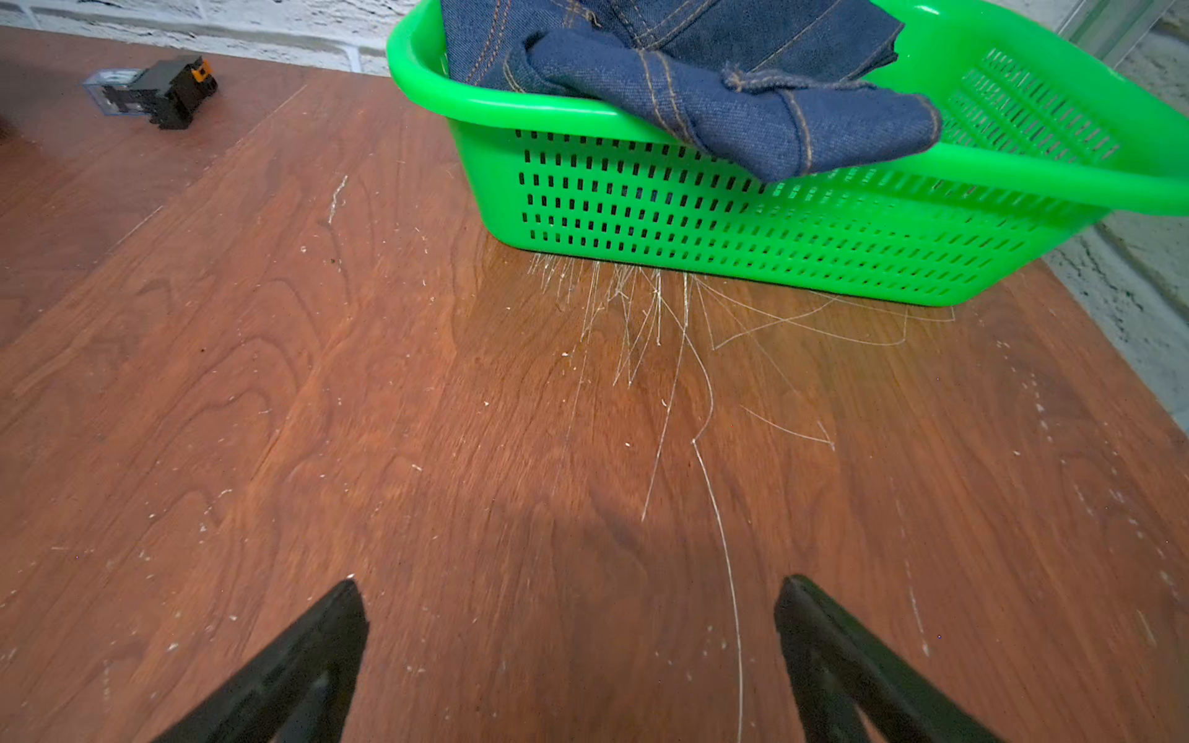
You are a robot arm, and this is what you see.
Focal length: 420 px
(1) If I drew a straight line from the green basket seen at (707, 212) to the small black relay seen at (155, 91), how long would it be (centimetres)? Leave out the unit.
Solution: 40.5
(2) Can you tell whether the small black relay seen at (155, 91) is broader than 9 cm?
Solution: No
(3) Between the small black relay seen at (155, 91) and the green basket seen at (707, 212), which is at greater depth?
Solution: small black relay
